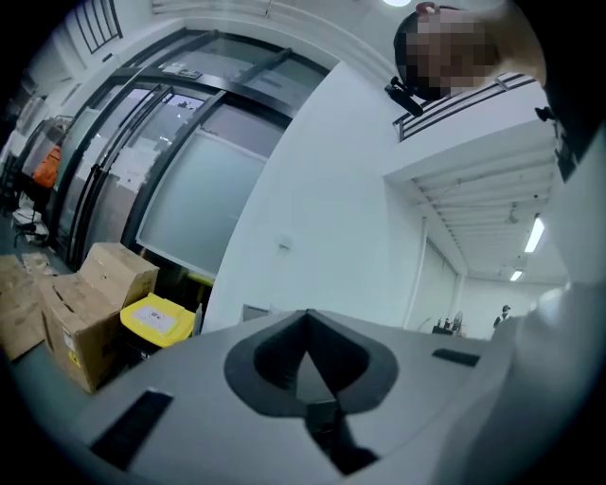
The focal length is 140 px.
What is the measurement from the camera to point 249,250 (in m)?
0.911

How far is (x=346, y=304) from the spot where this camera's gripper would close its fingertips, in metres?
1.251

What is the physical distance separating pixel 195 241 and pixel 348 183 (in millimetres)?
1441

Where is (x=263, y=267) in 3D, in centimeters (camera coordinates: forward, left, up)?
(94.4, 26.8, -17.8)

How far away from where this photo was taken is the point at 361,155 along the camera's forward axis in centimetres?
131.4

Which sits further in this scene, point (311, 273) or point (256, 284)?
point (311, 273)

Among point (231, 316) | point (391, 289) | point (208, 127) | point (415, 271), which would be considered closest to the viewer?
point (231, 316)

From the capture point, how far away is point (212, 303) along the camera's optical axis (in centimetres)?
79.5

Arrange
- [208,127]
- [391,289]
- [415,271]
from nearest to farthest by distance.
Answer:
[208,127] < [391,289] < [415,271]

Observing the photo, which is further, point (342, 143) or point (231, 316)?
point (342, 143)

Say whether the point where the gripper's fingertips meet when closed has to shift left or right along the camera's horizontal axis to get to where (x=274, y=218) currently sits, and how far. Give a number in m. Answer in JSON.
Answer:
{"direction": "left", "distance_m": 0.211}

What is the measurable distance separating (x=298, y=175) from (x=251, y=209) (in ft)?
1.490

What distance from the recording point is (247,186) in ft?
3.946

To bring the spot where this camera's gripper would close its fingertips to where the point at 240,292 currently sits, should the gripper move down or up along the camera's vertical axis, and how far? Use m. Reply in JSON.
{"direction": "down", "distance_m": 0.285}

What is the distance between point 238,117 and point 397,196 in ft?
6.665

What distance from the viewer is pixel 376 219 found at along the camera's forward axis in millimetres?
1360

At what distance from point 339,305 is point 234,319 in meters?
0.844

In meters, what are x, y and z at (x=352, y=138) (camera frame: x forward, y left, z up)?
(1.281, -0.525, 1.091)

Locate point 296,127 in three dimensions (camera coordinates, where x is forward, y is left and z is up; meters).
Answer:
(1.047, 0.055, 0.991)

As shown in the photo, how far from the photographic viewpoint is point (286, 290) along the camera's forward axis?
99.5cm

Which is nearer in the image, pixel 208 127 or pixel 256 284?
pixel 256 284

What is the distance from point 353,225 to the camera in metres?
1.235

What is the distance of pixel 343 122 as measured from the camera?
124.6cm

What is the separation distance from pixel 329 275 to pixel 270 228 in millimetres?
597

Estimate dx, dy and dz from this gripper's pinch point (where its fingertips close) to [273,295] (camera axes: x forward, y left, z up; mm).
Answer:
(848, 219, -324)

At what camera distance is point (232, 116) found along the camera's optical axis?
113.5 cm

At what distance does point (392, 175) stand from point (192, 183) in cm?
199.6
